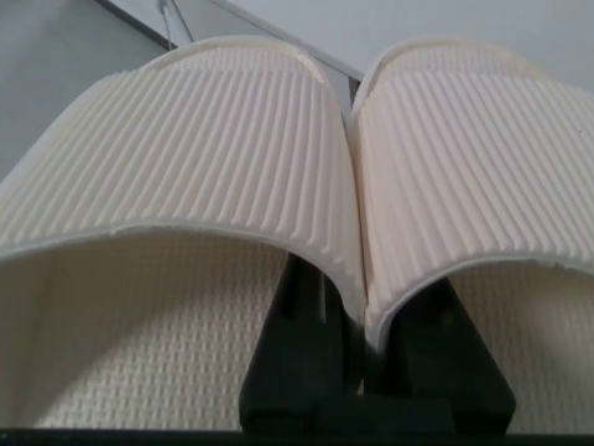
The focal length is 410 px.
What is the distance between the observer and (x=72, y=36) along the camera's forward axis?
6.086 feet

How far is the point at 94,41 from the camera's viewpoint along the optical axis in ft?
5.990

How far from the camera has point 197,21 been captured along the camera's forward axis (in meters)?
1.168

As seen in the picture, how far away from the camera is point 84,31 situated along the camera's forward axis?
1.849m
